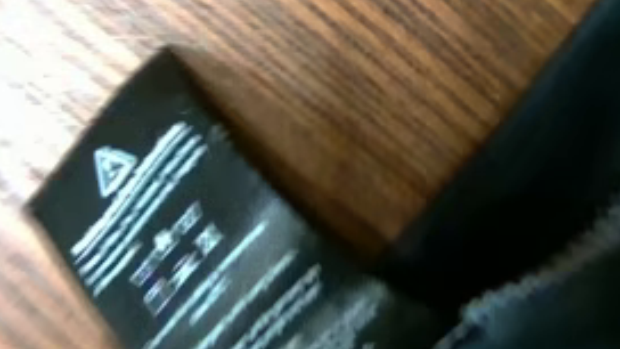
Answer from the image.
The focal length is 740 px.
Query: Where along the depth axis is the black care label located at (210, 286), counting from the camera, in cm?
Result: 10.2
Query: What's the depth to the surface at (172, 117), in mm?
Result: 95
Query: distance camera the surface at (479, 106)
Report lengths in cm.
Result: 8.9
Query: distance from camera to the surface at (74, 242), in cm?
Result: 10.4
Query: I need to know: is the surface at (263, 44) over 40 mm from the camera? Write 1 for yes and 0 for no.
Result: 1
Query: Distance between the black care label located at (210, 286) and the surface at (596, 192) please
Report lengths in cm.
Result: 5.2
